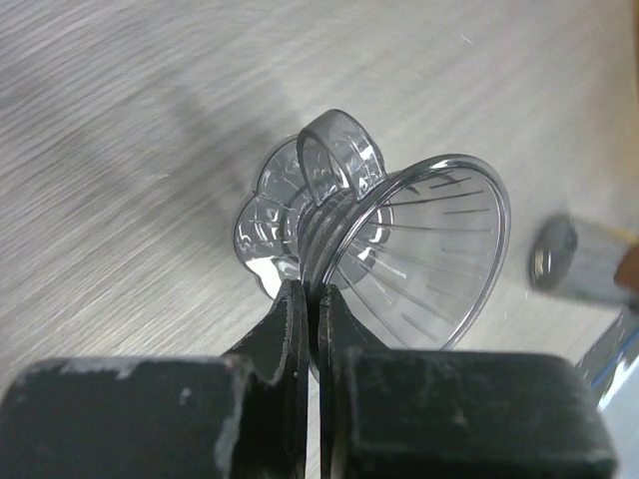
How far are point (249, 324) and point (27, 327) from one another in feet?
0.40

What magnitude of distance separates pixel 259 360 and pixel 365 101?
0.23 meters

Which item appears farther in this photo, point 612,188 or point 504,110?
point 612,188

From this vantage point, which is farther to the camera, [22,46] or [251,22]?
[251,22]

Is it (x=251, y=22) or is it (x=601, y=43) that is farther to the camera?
(x=601, y=43)

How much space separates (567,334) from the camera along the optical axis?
0.47m

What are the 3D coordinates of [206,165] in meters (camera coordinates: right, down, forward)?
(-0.066, -0.044, 0.225)

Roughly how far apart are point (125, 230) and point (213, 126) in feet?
0.25

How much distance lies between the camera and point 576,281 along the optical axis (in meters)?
0.37

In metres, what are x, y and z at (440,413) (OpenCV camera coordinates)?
(0.010, 0.014, 0.031)

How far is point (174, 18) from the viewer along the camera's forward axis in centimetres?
19.9

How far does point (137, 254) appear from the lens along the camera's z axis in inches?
8.61

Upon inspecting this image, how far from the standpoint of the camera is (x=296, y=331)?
0.09 m

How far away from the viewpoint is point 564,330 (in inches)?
18.45

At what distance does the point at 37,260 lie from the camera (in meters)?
0.20

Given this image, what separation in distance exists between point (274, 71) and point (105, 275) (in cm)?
15.1

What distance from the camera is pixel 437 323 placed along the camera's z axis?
0.18m

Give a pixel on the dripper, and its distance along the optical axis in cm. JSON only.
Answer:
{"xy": [419, 259], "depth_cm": 17.9}
